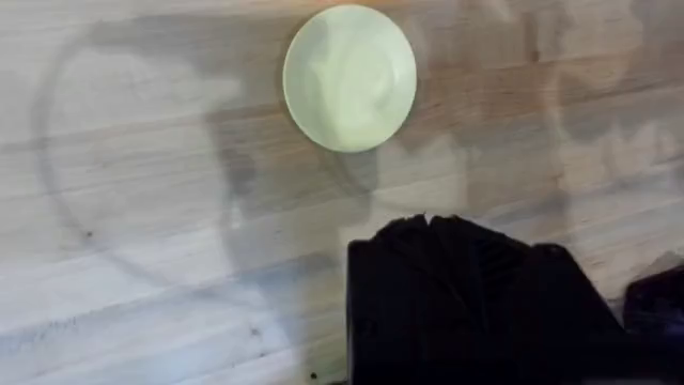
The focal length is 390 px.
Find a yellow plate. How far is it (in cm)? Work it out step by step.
Position in the image: (350, 60)
Endpoints: (283, 78), (416, 78)
Span in pixels = 416 - 283 = 133 px
True span ≈ 11.3 cm
Depth = focal length * true span / span in pixels = 390 * 11.3 / 133 = 33.1 cm
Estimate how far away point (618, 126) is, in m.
0.425
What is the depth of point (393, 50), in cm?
32.4
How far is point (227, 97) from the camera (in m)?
0.303
